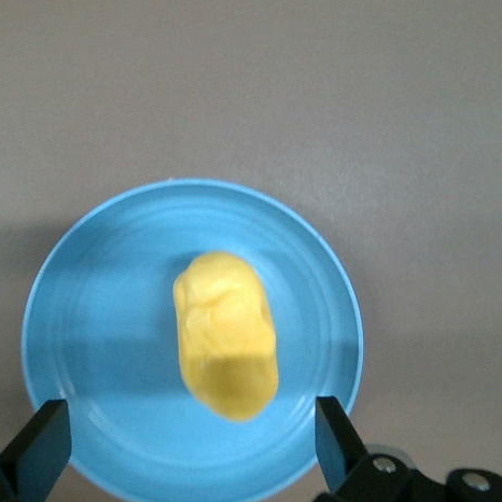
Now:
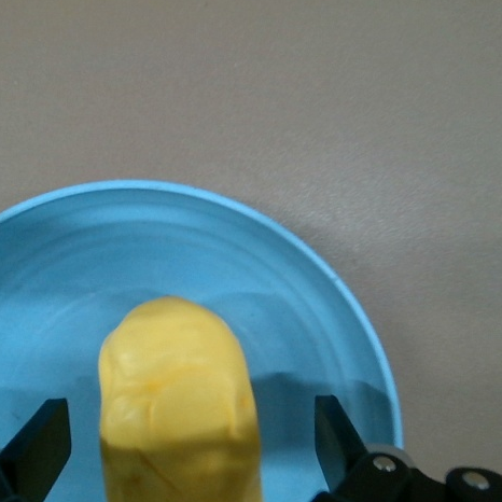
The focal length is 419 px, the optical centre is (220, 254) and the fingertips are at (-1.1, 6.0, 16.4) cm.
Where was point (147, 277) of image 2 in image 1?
[194, 242]
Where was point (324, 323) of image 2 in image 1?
[313, 268]
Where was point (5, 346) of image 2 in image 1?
[98, 295]
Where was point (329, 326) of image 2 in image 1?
[315, 270]
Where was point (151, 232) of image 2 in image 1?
[195, 212]
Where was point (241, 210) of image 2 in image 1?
[257, 195]
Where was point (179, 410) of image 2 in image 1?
[228, 316]
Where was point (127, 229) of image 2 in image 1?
[179, 211]
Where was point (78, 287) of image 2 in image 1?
[147, 252]
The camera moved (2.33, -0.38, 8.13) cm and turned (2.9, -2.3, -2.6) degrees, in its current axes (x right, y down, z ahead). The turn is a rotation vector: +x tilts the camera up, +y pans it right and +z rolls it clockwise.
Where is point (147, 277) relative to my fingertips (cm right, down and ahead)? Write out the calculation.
In image 1: (194, 242)
Lens distortion: small
Without the rotation = (194, 242) rotated by (-2.9, 2.3, 2.6) degrees = (211, 262)
Parallax in x = 211 - 147 = 64 px
Pixels from centre = 211 - 220 = -9 px
Depth = (focal length * move right - pixels from centre * move ahead) / parallax = (419 * 2.33 - (-9) * 8.13) / 64 = (976.27 - (-73.17)) / 64 = 1049.44 / 64 = 16.4 cm
Right of the camera = (x - centre x) * depth / focal length = (147 - 220) * 16.4 / 419 = -2.9 cm
Down from the camera = (y - centre y) * depth / focal length = (277 - 254) * 16.4 / 419 = 0.9 cm
From the fingertips = (right, down, depth) - fingertips = (-2.9, 0.9, 16.4) - (-1.1, 6.0, 16.4) = (-1.8, -5.1, 0.0) cm
Would the fingertips close on that exact spot? no
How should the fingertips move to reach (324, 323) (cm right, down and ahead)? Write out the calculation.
In image 1: (313, 268)
Lens distortion: small
Without the rotation = (313, 268) rotated by (-2.9, 2.3, 2.6) degrees = (330, 294)
Parallax in y = 294 - 323 = -29 px
Pixels from centre = 294 - 254 = 40 px
Depth = (focal length * move down - pixels from centre * move ahead) / parallax = (419 * (-0.38) - 40 * 8.13) / (-29) = (-159.22 - 325.2) / (-29) = -484.42 / (-29) = 16.7 cm
Right of the camera = (x - centre x) * depth / focal length = (324 - 220) * 16.7 / 419 = 4.1 cm
Down from the camera = (y - centre y) * depth / focal length = (323 - 254) * 16.7 / 419 = 2.8 cm
From the fingertips = (right, down, depth) - fingertips = (4.1, 2.8, 16.7) - (-1.1, 6.0, 16.4) = (5.2, -3.2, 0.3) cm
Would the fingertips close on that exact spot? no
